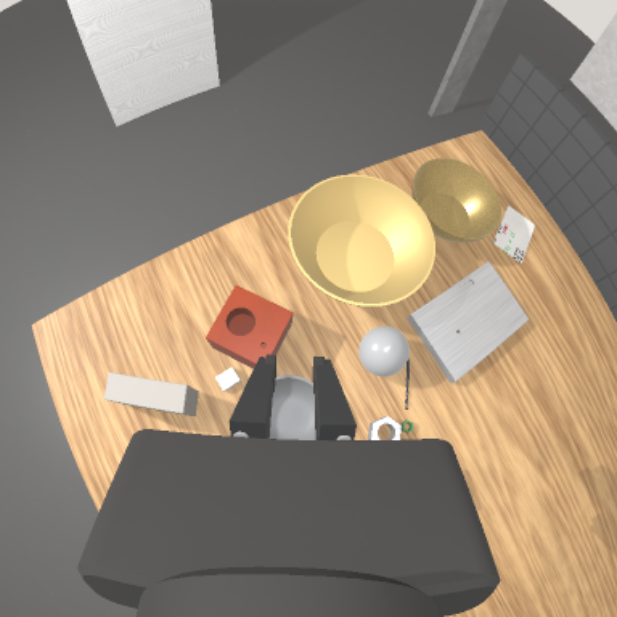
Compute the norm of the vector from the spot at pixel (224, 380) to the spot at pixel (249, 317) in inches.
2.9
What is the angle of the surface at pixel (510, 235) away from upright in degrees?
90
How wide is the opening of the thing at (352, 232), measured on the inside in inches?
6.5
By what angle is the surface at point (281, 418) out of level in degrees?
0
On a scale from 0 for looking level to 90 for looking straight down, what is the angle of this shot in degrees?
71
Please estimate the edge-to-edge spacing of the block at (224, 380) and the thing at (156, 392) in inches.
1.0
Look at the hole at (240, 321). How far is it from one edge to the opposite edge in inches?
1.2
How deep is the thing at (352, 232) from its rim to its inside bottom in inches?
2.0
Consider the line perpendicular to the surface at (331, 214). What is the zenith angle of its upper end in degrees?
50
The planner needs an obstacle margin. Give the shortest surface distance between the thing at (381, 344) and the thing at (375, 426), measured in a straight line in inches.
1.7
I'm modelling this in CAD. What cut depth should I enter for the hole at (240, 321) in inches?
0.9
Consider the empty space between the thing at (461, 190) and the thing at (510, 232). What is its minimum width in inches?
1.3
